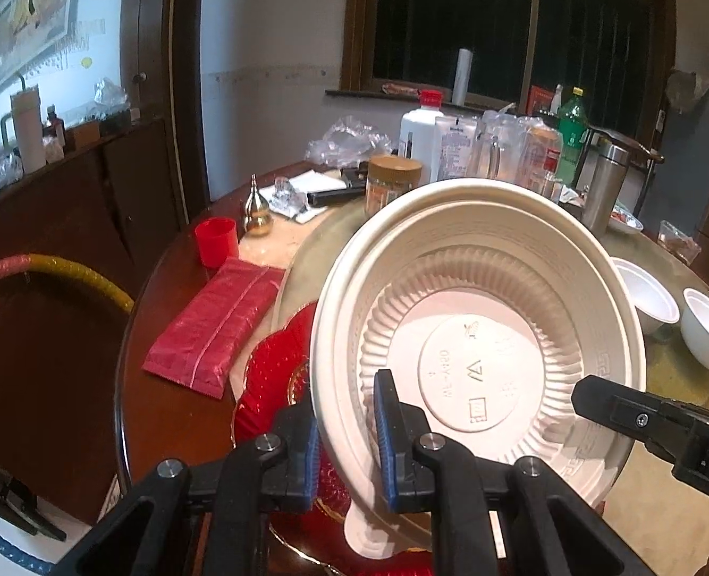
### Is there a red tissue pack in view? Return a boolean.
True

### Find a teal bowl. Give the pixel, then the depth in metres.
Can't see any teal bowl

### Checking: how far is the cream disposable bowl at [486, 307] from my camera right now?
0.152 m

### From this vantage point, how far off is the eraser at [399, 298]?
Not found

### Estimate the distance between the camera and the spot at [163, 212].
1.237 m

